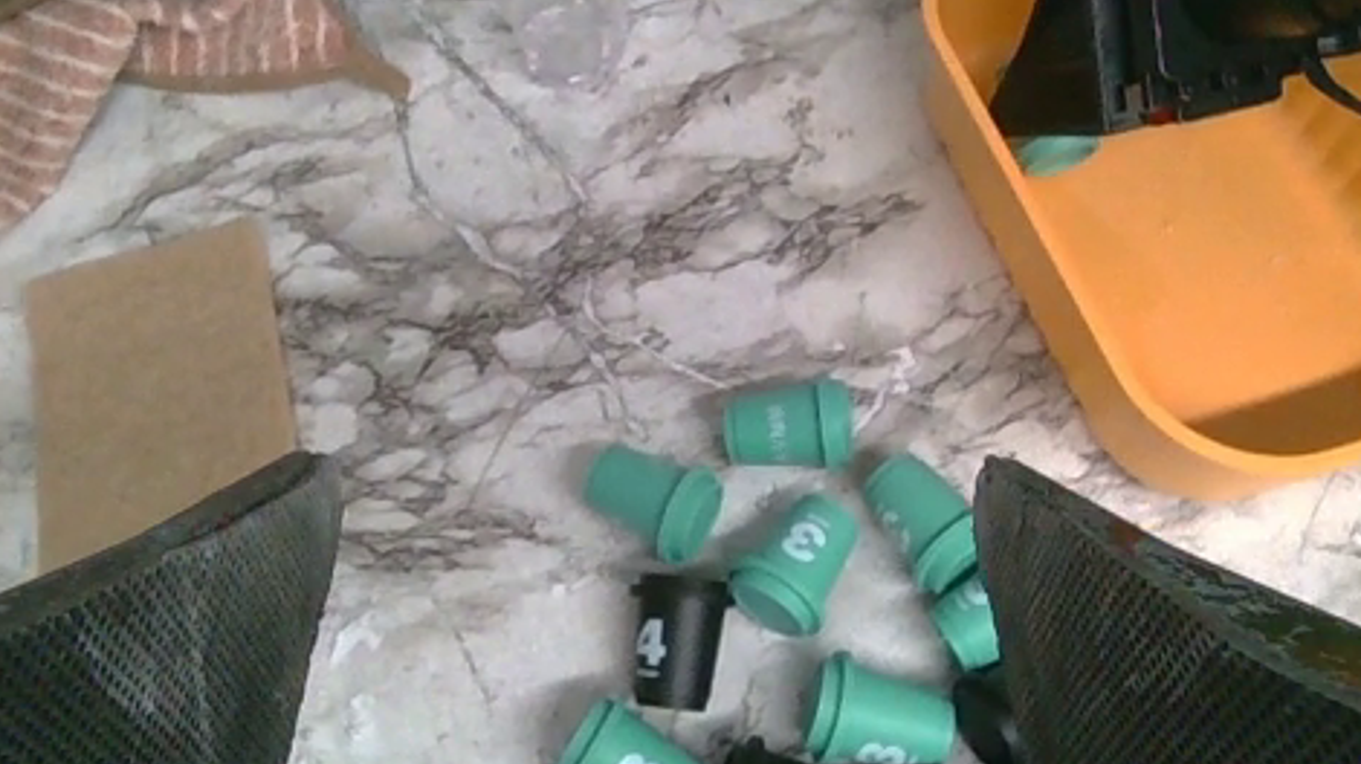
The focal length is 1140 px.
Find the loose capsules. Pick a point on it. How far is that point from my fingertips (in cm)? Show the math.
Where the fingertips would meet: pixel (614, 479), depth ~ 15.0 cm
Loose capsules: pixel (794, 557), depth ~ 37.3 cm
Ahead = object depth - fingertip depth = 37.3 - 15.0 = 22.3 cm
Right of the fingertips ~ 5.0 cm
Down from the fingertips ~ 5.3 cm
Distance = sqrt(ahead**2 + right**2 + down**2) = sqrt(22.3**2 + 5.0**2 + 5.3**2) = 23.5 cm
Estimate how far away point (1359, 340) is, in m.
0.427
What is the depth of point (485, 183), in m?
0.487
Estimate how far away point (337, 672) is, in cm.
39.6
